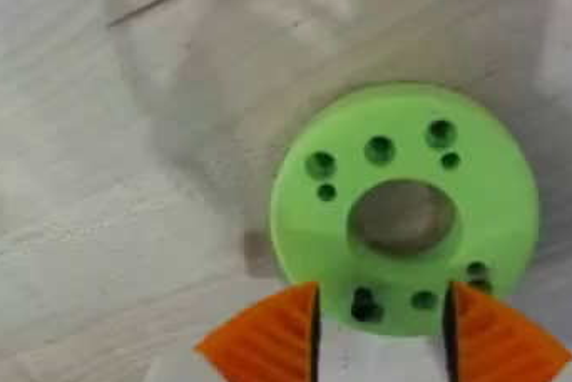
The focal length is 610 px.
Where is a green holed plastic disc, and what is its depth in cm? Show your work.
Position in the image: (403, 131)
Opposite edges: (287, 274), (516, 142)
Size in the image = √((516 − 287)² + (274 − 142)²) = 264 px
True size ≈ 8.6 cm
Depth = focal length × true size ÷ size in the image = 610 × 8.6 ÷ 264 = 19.9 cm
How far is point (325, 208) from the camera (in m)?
0.195
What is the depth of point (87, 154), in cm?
21.1
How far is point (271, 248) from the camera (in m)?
0.227
